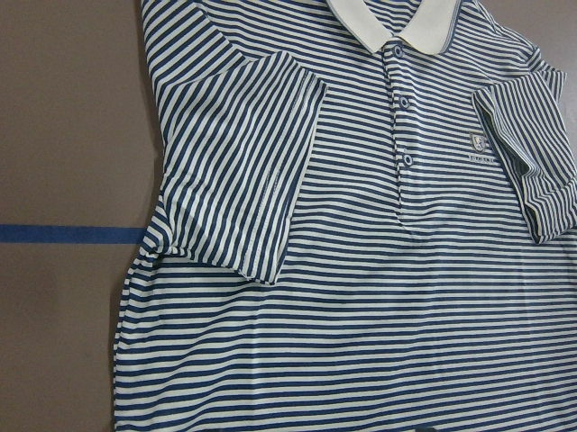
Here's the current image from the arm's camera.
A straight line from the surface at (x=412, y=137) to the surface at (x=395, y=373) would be 193 mm long.
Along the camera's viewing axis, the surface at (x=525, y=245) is 409 mm out.
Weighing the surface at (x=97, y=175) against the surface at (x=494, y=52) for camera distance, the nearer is the surface at (x=97, y=175).
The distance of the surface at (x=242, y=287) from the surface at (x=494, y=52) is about 365 mm.
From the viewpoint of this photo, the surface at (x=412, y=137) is 359 mm away.
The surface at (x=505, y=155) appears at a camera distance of 413 mm.
